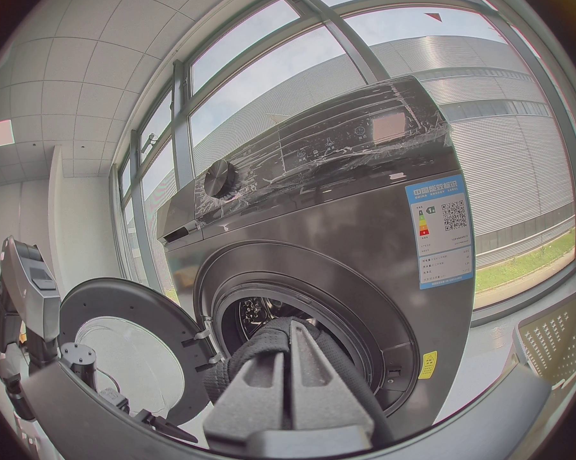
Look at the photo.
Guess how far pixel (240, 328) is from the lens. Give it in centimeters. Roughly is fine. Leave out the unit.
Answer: 35
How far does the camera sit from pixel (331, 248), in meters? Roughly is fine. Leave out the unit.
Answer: 0.18
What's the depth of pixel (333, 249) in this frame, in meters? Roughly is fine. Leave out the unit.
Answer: 0.18
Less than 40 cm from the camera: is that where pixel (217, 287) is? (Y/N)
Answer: Y
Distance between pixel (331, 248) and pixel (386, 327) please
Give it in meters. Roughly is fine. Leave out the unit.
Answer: 0.12
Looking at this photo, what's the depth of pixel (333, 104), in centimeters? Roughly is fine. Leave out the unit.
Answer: 16
